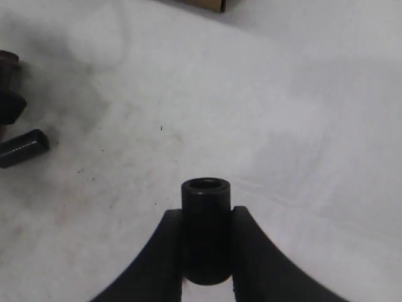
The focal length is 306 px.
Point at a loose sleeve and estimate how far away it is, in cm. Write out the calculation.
Location: (22, 148)
Edge pixels: (18, 137), (27, 160)
Size in the image = √((27 − 18)² + (160 − 137)²) = 25 px
Actual size ≈ 1.6 cm
Distance = focal length × actual size / size in the image = 306 × 1.6 / 25 = 19.6 cm
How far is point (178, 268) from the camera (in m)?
0.108
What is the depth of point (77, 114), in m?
0.209
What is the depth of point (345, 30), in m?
0.214
